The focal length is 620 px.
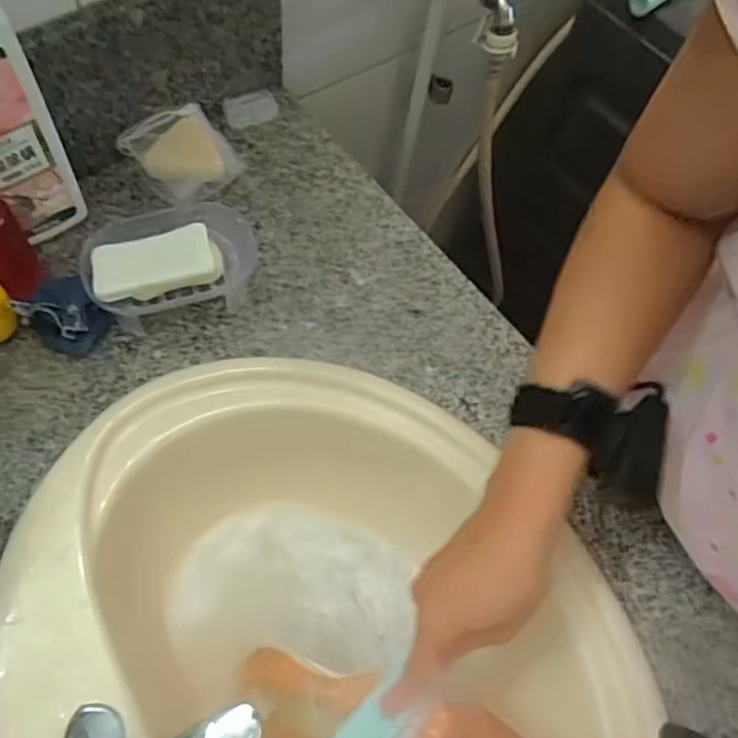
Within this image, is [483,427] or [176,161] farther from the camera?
[176,161]

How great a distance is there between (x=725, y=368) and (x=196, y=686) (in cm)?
46.3

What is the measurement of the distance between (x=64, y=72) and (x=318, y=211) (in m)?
0.267

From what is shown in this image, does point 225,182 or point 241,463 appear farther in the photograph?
point 225,182

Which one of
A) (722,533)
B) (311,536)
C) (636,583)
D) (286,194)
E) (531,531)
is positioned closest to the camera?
(531,531)

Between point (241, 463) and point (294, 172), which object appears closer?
point (241, 463)

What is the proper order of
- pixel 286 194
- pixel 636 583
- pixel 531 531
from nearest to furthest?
1. pixel 531 531
2. pixel 636 583
3. pixel 286 194

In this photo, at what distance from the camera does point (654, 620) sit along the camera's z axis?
50.2 cm

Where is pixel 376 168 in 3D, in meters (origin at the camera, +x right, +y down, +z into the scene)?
(0.006, -0.311, 1.004)

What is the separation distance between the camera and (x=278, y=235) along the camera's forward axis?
631 millimetres

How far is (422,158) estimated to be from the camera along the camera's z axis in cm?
105.0

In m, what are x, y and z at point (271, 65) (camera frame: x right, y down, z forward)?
(-0.108, -0.325, 0.680)

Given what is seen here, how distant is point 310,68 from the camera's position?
756mm

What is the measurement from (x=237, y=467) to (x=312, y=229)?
25.6 cm

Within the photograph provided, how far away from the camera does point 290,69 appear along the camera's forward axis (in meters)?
0.742

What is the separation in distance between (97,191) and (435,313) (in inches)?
14.49

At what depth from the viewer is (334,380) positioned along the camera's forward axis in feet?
1.830

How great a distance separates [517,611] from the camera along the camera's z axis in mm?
380

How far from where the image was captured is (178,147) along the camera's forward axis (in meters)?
0.629

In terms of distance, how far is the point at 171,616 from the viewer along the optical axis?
52.0 centimetres

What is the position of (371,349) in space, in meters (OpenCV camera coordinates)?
(-0.001, -0.017, 0.585)

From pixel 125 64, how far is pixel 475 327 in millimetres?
409

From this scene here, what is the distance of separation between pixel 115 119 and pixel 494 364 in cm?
43.9
